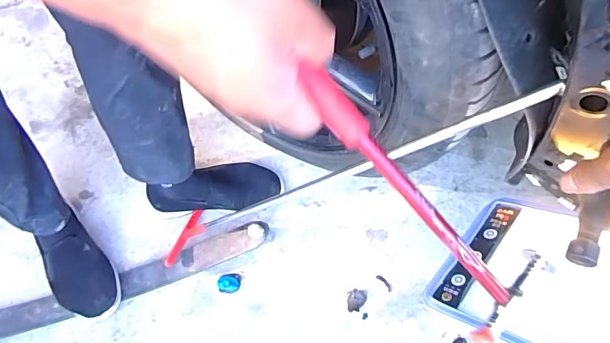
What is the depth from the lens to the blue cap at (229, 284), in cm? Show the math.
Opposite edges: (217, 283), (241, 283)
Physical span across the view: about 4.3 cm
Apparent span = 241 - 217 = 24 px
Focal length: about 430 px
Distance = focal length * physical span / apparent span = 430 * 4.3 / 24 = 77.0 cm
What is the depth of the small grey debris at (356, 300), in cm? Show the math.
Opposite edges: (356, 288), (356, 311)
Physical span across the view: about 4.2 cm
Apparent span = 311 - 288 = 23 px
Distance = focal length * physical span / apparent span = 430 * 4.2 / 23 = 78.5 cm
